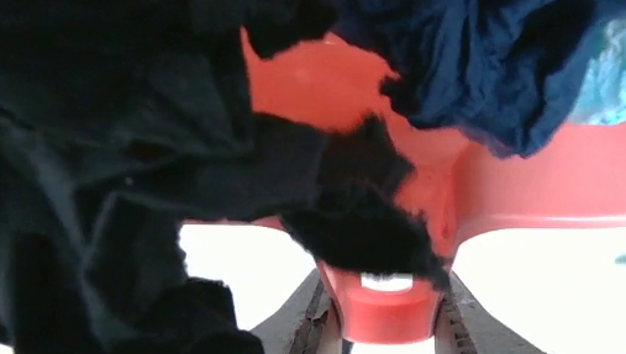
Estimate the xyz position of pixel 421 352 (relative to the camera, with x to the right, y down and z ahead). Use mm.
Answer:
(88, 143, 421)

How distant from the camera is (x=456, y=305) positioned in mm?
105

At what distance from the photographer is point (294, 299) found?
0.11 meters

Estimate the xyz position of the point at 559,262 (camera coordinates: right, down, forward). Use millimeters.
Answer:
(179, 62, 365)

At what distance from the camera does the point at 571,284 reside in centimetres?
36.7

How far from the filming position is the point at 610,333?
36.6 cm

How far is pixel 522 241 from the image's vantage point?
37.0 centimetres

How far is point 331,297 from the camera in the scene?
0.384ft

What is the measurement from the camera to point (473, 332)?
0.297 ft

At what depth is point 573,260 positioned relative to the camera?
1.186 feet

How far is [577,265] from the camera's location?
0.36 metres
